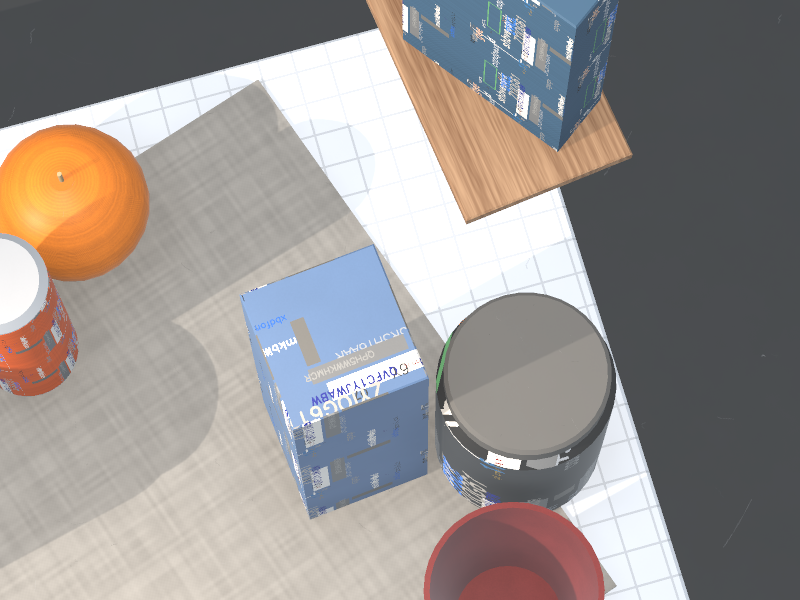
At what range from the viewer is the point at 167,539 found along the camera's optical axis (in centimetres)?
145.7

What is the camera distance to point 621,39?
2.514 meters

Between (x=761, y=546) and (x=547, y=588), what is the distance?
3.185 ft

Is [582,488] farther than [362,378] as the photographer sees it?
Yes

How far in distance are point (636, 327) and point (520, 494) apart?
1.056 meters

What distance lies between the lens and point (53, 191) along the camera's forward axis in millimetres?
1429

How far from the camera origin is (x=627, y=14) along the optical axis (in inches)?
99.24

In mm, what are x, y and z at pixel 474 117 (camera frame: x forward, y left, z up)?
(1410, -38, 94)

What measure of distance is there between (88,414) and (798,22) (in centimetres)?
121.3

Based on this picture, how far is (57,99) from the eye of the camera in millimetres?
2501

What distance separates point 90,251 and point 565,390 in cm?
27.5

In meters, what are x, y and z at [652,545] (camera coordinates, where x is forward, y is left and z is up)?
(1.456, -0.134, -0.131)

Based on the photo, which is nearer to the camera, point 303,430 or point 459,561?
point 303,430

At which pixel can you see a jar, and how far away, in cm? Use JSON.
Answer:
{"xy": [523, 401], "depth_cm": 133.0}

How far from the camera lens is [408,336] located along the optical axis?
1270mm

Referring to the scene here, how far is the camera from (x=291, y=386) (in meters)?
1.263

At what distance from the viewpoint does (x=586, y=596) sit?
1383 millimetres

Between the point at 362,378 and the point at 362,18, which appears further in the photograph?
the point at 362,18
